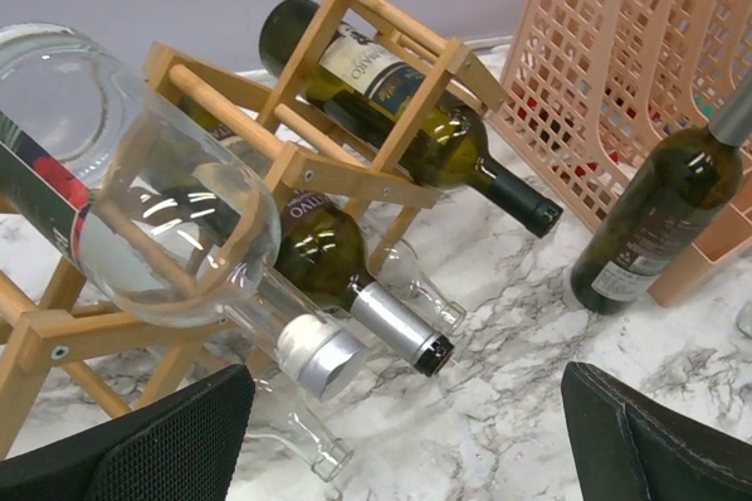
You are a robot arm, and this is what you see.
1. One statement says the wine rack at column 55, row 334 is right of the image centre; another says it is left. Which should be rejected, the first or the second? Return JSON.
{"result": "the first"}
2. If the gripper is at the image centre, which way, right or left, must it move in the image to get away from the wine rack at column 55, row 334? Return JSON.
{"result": "right"}
